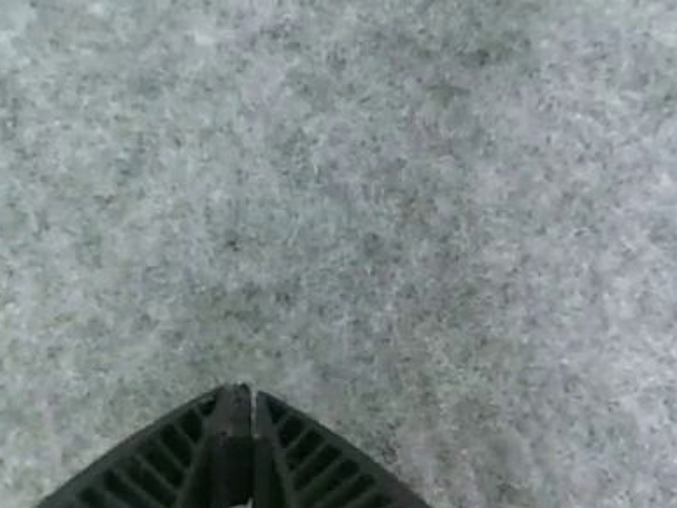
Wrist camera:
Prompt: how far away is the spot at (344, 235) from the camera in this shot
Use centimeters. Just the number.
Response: 14.0

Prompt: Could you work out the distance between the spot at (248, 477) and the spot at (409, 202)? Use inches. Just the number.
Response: 2.2

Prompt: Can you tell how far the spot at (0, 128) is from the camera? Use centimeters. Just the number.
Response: 13.7

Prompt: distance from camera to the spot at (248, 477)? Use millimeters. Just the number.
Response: 116

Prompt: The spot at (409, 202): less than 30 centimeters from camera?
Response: yes

